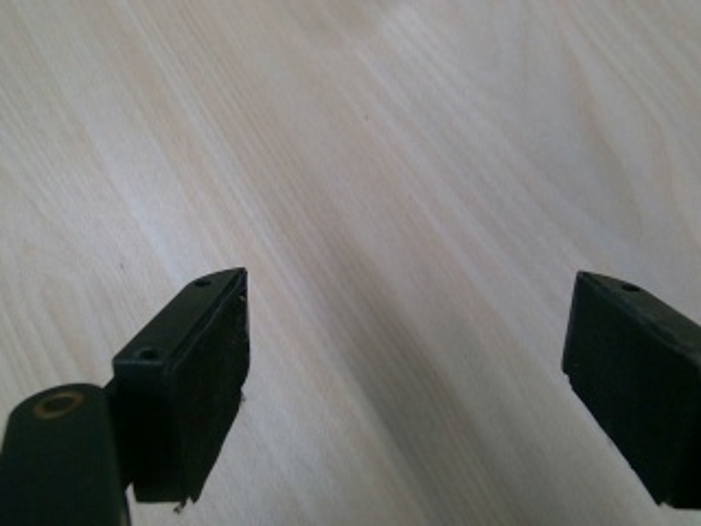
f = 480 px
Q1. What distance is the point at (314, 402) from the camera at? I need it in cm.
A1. The depth is 14.9cm.

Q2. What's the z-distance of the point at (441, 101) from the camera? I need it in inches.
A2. That's 6.2in.

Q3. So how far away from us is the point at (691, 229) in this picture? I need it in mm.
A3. Roughly 147mm from the viewpoint.

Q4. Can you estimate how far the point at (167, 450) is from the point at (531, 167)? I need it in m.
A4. ~0.133m

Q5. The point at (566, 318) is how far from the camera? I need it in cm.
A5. Depth: 14.7cm.

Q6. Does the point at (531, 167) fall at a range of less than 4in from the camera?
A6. no

